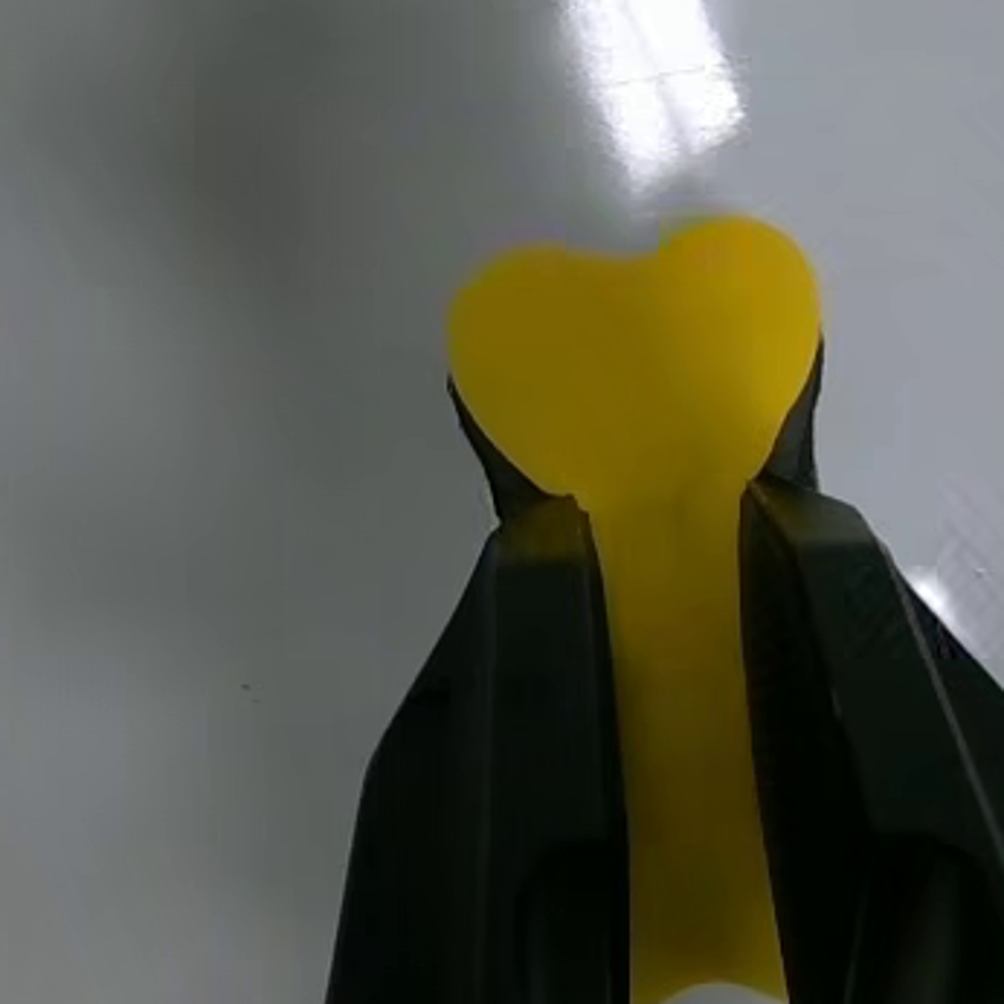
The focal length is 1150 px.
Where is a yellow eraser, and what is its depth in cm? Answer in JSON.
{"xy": [642, 352], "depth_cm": 10.1}
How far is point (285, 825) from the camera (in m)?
0.124
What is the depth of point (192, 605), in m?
0.123
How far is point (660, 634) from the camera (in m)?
0.097
